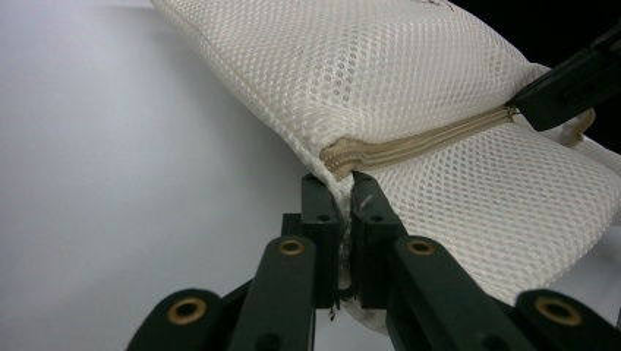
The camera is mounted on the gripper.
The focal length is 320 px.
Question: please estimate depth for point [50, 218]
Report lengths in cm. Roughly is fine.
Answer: roughly 14 cm

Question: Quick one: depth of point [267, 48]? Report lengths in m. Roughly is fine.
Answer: roughly 0.15 m

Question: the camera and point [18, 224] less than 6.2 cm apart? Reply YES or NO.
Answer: NO

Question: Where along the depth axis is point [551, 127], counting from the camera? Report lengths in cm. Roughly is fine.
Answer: roughly 19 cm

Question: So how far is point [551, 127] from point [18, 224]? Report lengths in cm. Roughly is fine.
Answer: roughly 28 cm

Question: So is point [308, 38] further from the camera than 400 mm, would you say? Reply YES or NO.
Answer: NO

